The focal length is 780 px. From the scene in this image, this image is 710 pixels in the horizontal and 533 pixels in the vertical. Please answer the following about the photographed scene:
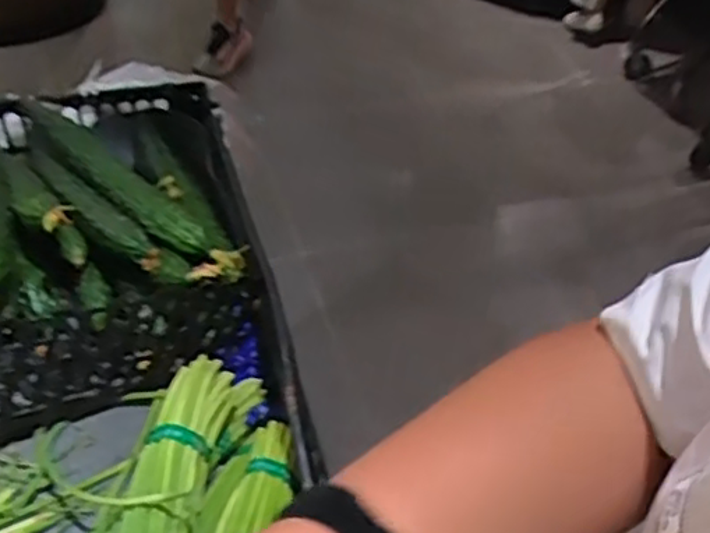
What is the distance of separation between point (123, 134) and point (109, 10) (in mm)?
1754

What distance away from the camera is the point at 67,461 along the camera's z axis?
23.76 inches

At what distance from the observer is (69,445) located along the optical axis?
0.61m

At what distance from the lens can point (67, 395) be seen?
0.62 metres

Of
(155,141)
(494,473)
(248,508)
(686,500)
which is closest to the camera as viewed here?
(686,500)

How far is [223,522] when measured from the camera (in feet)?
1.86

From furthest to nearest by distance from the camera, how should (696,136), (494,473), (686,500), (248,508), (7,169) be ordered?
(696,136), (7,169), (248,508), (494,473), (686,500)

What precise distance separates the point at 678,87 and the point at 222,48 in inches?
55.77

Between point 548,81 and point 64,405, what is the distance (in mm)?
2091

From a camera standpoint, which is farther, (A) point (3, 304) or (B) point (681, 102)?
(B) point (681, 102)

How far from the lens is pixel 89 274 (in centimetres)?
69.5

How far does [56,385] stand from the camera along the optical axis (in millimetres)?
611

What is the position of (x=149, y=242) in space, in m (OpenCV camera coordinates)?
(-0.175, -0.021, 0.675)

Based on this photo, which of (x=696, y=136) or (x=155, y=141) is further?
(x=696, y=136)

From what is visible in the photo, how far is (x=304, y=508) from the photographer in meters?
0.29

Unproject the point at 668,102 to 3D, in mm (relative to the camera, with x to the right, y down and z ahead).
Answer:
(989, -517, 2434)

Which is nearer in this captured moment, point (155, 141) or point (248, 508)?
point (248, 508)

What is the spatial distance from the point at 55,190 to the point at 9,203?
0.180 ft

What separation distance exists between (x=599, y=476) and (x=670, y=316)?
0.242 feet

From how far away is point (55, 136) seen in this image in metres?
0.75

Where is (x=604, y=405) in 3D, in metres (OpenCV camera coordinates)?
(0.110, 0.061, 0.340)

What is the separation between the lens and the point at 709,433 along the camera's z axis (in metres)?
0.29

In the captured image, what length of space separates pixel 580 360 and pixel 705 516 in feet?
0.34
